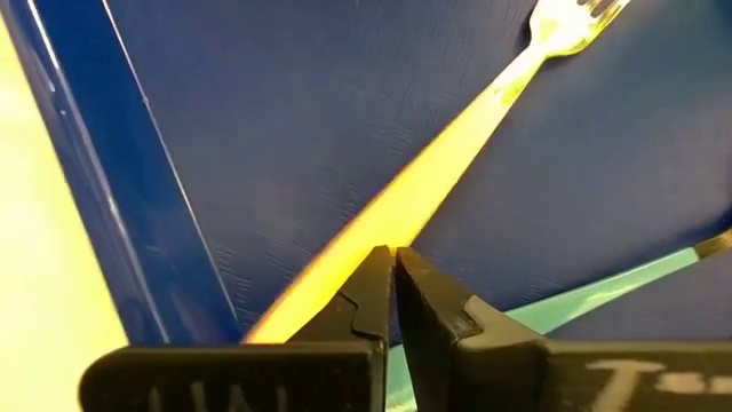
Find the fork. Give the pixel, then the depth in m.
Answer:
(480, 109), 0.126 m

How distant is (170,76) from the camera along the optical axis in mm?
130

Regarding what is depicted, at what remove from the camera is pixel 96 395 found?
3.5 centimetres

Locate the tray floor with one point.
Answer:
[229, 115]

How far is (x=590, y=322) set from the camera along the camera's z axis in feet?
0.407

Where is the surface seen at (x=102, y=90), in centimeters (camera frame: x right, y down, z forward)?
(-8.4, -3.7, 11.7)

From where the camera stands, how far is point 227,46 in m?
0.131

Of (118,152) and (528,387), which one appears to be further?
(118,152)

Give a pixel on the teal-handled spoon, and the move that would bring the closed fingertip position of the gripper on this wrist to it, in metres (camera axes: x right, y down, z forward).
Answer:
(595, 291), offset (0.067, 0.010, 0.016)

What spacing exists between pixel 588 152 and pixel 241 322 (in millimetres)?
132

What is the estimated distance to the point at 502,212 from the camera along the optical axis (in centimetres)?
12.7

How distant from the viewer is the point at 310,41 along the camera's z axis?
131 mm

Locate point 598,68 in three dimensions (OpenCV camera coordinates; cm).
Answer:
(8.3, -4.9, 13.2)

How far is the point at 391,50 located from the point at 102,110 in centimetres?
9.6

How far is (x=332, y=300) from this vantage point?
0.072 metres

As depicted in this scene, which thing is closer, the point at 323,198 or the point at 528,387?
the point at 528,387

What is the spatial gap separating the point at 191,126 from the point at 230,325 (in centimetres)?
6.9

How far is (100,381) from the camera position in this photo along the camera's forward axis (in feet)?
0.113
